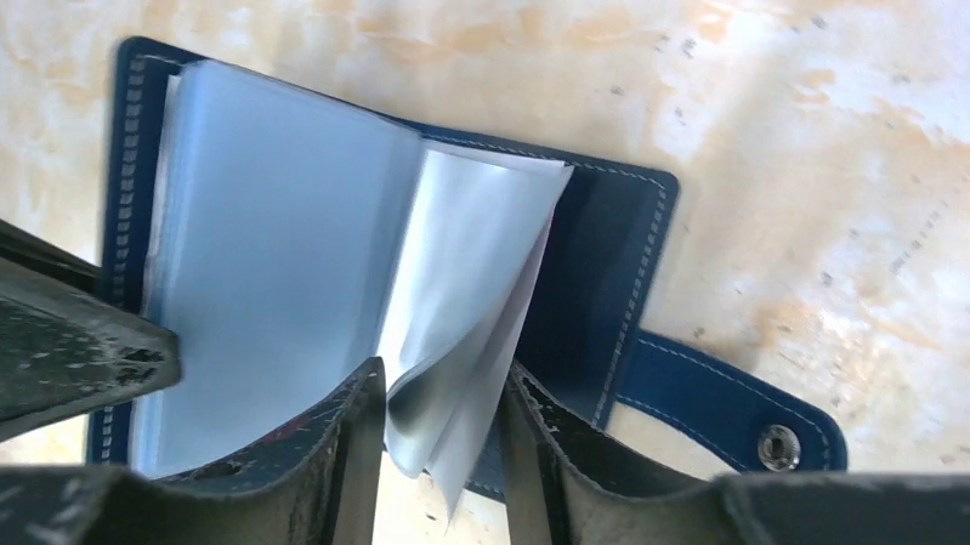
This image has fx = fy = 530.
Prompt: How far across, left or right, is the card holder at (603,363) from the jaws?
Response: Maybe 45 mm to the right.

